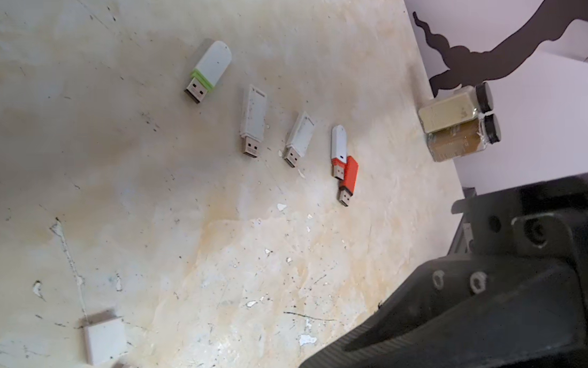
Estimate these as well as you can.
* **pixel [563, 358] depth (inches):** 3.8
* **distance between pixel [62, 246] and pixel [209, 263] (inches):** 3.2
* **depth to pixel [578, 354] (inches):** 3.6
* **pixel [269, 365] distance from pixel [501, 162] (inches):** 25.0
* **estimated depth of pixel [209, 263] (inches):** 9.6
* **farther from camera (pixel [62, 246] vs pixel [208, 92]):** pixel [208, 92]
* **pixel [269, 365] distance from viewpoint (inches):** 10.3
